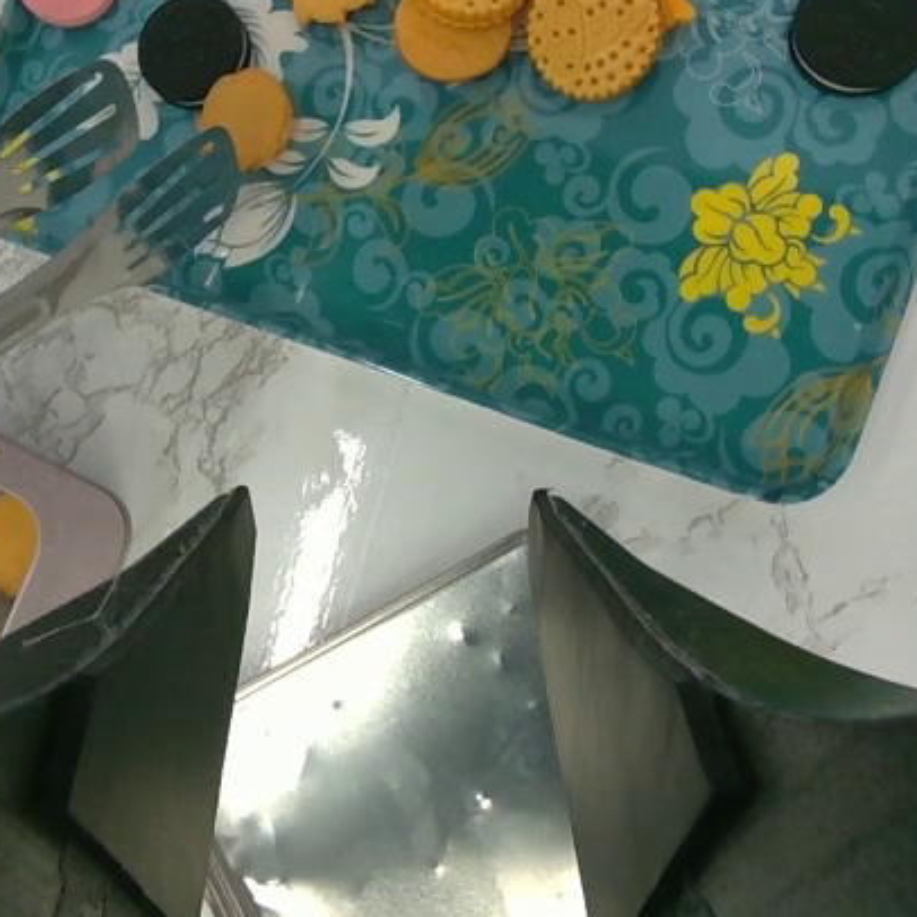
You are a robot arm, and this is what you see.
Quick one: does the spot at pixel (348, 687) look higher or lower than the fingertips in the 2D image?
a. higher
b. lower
b
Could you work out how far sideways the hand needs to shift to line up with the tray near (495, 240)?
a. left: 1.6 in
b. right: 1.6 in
b
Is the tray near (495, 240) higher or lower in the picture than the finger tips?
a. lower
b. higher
b
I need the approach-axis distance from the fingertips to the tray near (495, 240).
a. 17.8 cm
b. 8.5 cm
a
